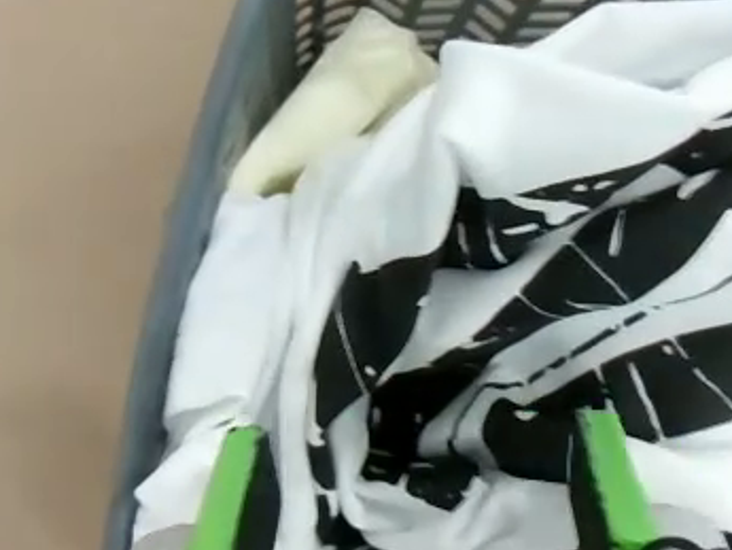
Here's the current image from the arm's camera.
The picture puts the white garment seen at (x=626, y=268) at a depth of 5.6 inches.
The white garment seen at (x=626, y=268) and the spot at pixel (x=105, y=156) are 9.0 inches apart.
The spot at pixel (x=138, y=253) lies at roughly 11.8 inches from the camera.
